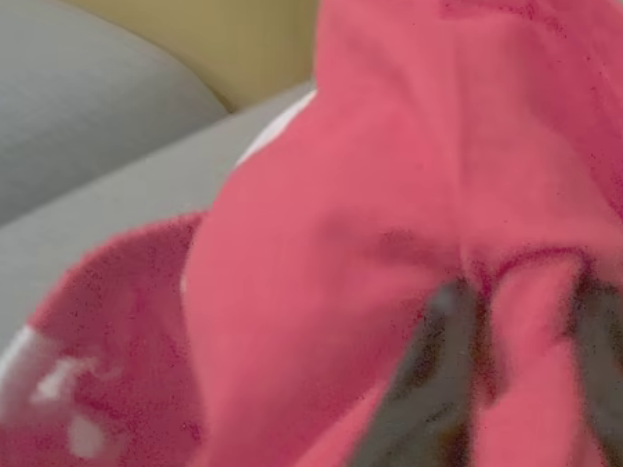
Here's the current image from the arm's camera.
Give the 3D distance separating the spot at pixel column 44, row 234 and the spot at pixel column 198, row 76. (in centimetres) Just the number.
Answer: 36.8
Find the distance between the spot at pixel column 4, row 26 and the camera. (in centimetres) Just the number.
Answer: 65.3
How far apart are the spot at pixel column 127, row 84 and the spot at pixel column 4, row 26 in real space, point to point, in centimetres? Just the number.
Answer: 14.5
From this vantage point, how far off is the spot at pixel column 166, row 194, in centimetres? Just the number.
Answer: 35.6
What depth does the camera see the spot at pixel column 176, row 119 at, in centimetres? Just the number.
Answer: 58.7
